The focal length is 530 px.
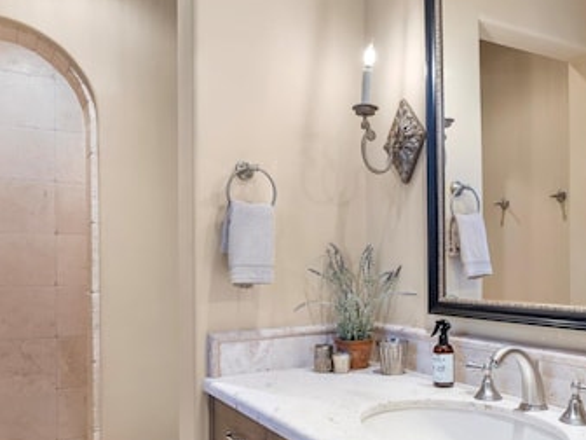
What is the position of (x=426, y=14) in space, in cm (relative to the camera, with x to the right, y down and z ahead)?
(42, -63, 164)

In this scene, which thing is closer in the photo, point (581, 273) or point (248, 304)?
point (581, 273)

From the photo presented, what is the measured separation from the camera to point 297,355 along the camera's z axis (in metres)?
1.72

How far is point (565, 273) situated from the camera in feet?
3.90

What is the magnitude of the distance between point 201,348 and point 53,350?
1.86 metres

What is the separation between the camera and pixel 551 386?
1.15m

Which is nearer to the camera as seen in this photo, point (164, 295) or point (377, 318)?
point (377, 318)

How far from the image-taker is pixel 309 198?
71.6 inches

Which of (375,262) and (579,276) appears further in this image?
(375,262)

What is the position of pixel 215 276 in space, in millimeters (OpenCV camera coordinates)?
(-226, 175, 1657)

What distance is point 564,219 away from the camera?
121cm

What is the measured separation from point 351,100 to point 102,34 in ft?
4.09

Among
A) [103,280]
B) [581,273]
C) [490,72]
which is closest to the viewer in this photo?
[581,273]

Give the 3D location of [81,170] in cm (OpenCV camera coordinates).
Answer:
(-118, -27, 324)

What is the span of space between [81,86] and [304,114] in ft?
3.88

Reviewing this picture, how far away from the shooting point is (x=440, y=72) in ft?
5.21

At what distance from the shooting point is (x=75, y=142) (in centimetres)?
327

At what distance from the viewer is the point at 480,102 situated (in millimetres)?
1466

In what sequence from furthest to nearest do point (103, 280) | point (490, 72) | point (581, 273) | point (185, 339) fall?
1. point (103, 280)
2. point (185, 339)
3. point (490, 72)
4. point (581, 273)

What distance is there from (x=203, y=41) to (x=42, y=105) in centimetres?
188

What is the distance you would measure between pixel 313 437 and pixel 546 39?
1.08m

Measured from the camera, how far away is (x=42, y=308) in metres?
3.12

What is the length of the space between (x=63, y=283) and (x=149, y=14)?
154cm
